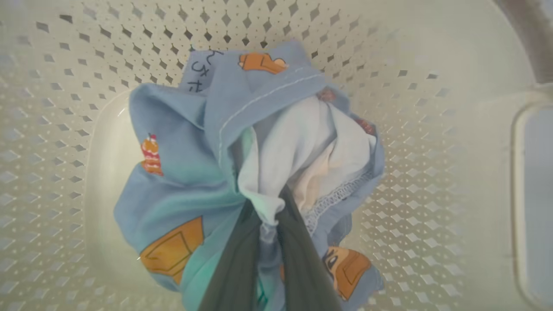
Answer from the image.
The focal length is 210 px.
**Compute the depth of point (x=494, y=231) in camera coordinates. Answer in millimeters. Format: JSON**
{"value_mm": 105}

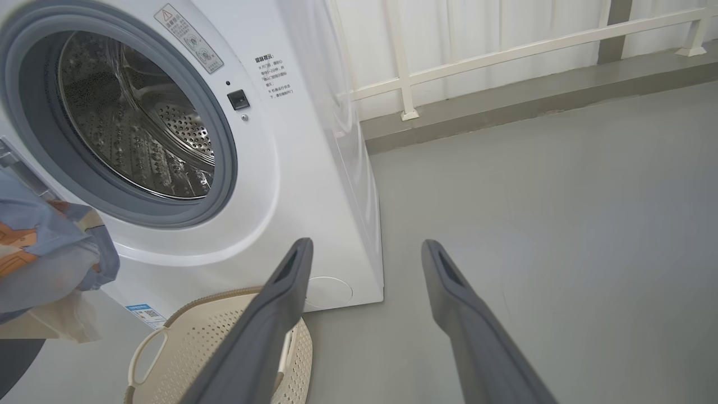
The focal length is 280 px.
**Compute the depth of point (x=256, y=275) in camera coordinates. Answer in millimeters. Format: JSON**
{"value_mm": 515}

